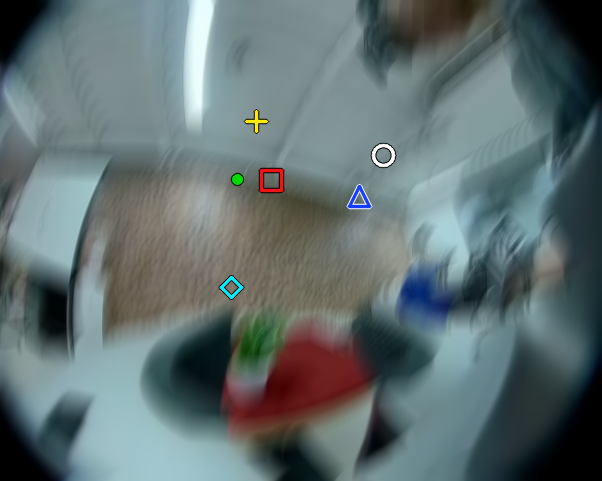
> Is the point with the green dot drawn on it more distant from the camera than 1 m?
yes
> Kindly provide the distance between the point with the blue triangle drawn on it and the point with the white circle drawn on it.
1.08 m
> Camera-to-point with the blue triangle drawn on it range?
3.17 m
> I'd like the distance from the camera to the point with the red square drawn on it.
2.31 m
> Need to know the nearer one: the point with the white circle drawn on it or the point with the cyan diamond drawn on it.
the point with the cyan diamond drawn on it
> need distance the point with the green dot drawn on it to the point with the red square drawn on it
0.54 m
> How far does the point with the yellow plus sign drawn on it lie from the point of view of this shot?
1.78 m
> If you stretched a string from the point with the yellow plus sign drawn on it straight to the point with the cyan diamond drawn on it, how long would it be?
2.33 m
